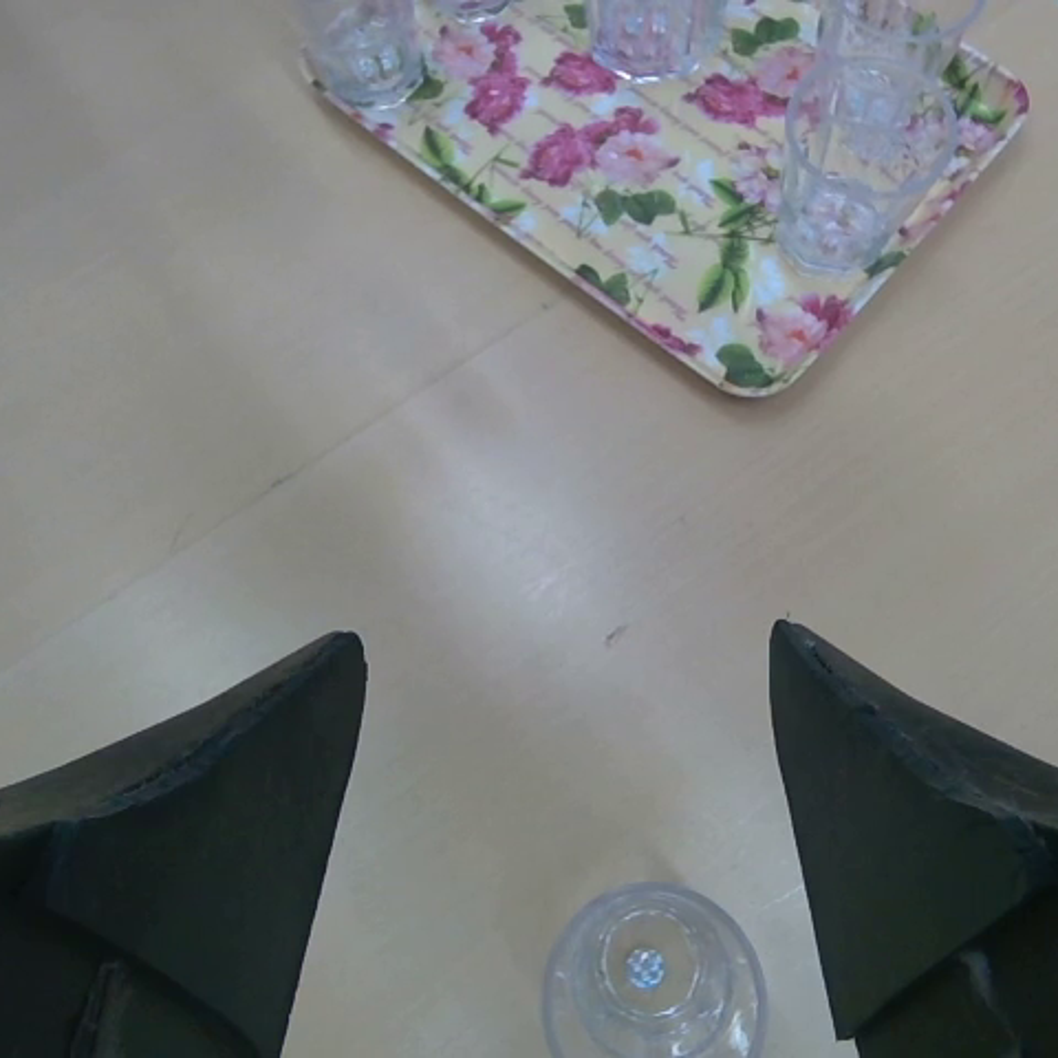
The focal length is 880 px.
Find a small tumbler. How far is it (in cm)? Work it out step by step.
Position in the image: (362, 42)
Endpoints: (309, 54), (422, 54)
Size in pixels = 422 − 309 = 113 px
True size ≈ 5.5 cm
Depth = focal length × true size ÷ size in pixels = 880 × 5.5 ÷ 113 = 42.8 cm
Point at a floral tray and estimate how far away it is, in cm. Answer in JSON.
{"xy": [638, 188], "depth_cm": 40.3}
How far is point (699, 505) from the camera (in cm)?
36.1
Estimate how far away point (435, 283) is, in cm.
39.7
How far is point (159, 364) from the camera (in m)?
0.391
